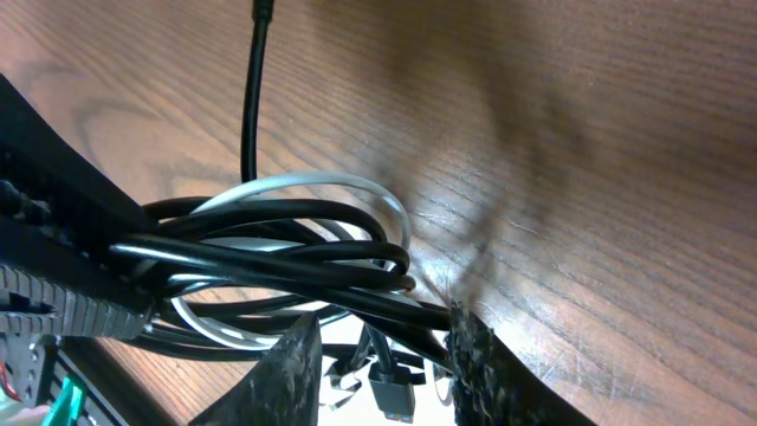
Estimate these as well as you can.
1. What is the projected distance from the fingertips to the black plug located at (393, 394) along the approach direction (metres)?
Estimated 0.020 m.
